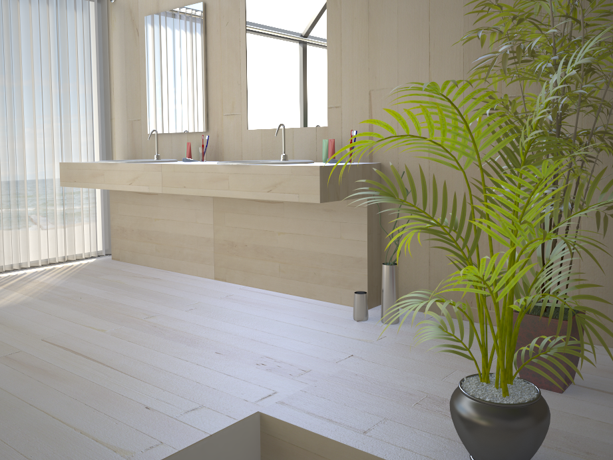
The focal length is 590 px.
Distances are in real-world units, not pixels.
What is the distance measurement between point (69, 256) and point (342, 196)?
2.58m

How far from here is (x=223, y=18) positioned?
3.80 m

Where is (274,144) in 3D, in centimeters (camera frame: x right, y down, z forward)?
(-20, -53, 363)

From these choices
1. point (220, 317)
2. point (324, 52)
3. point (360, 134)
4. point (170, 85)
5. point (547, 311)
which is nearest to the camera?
point (360, 134)

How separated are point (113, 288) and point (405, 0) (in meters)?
2.42

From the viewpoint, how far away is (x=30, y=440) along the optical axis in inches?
71.3

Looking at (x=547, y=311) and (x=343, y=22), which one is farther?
(x=343, y=22)

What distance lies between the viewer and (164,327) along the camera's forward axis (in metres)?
2.89

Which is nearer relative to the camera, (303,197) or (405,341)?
(405,341)

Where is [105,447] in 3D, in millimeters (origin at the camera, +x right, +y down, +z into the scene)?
(-579, 625, 1760)

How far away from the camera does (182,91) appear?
410cm

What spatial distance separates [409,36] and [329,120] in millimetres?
661

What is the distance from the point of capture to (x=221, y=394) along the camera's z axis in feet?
6.94

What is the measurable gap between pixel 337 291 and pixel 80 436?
1.70 metres

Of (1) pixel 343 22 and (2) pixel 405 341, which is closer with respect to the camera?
(2) pixel 405 341

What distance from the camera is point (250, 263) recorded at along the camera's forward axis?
12.1 ft

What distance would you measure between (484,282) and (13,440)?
1.44 meters

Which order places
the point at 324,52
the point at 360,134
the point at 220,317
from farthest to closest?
1. the point at 324,52
2. the point at 220,317
3. the point at 360,134

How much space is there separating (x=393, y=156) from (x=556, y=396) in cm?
147

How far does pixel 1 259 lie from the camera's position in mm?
4098

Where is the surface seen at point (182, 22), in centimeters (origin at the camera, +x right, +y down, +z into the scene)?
(-86, -145, 402)

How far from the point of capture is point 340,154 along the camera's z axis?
10.9 ft

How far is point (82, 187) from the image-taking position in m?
4.10
